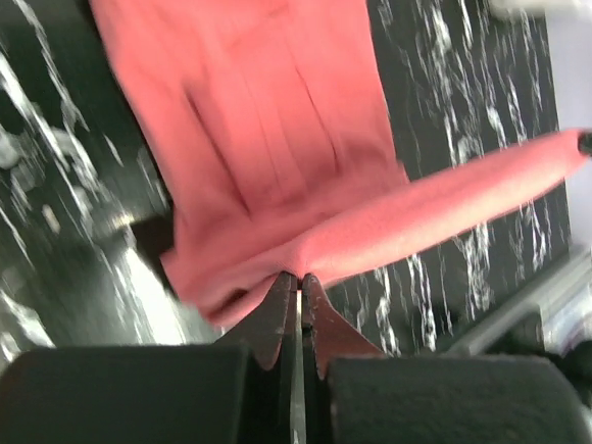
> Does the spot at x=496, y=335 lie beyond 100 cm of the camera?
No
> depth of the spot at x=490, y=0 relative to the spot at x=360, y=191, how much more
15.1 cm
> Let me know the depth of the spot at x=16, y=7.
24.4 cm
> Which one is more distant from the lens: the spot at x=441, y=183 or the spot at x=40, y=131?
The spot at x=40, y=131
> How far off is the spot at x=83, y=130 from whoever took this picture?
26.3 cm
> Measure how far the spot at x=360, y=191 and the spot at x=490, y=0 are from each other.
35.1 cm
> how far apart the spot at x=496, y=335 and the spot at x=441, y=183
41.0 cm
